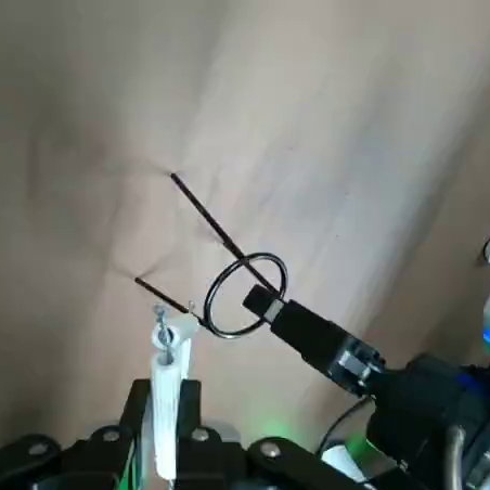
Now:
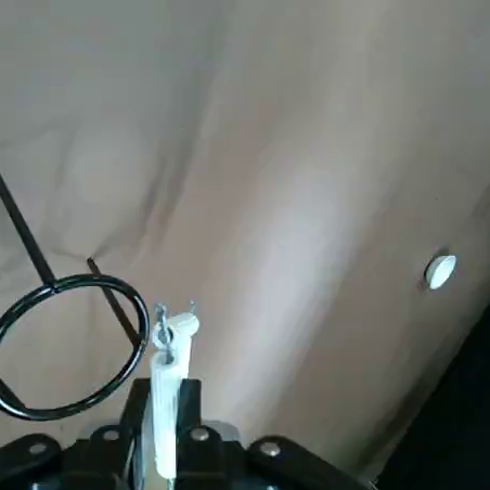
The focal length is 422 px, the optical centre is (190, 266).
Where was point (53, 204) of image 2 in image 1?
[208, 205]
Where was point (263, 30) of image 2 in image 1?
[352, 73]
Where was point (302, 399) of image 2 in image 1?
hidden
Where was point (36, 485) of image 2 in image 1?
on the gripper
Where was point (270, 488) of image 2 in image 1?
on the gripper
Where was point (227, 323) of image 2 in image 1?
[312, 289]
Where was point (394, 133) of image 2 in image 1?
[454, 133]
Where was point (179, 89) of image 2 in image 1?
[292, 121]
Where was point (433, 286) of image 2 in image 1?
out of view
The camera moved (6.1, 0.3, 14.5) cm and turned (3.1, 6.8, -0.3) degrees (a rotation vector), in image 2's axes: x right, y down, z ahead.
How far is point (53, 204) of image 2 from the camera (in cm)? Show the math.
In image 1: (208, 205)
Lens distortion: small
Without the rotation = (208, 205) rotated by (-3.1, -6.8, 0.3) degrees = (158, 228)
Parallax in x = 158 - 53 = 105 px
Pixels from centre = 158 - 190 = -32 px
Depth = (focal length * move right - pixels from centre * move ahead) / parallax = (422 * 6.1 - (-32) * 14.5) / 105 = (2574.2 - (-464)) / 105 = 3038.2 / 105 = 28.9 cm
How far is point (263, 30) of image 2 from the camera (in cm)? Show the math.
In image 1: (352, 73)
Lens distortion: small
Without the rotation = (352, 73) rotated by (-3.1, -6.8, 0.3) degrees = (295, 107)
Parallax in y = 107 - 30 = 77 px
Pixels from centre = 107 - 266 = -159 px
Depth = (focal length * move down - pixels from centre * move ahead) / parallax = (422 * 0.3 - (-159) * 14.5) / 77 = (126.6 - (-2305.5)) / 77 = 2432.1 / 77 = 31.6 cm
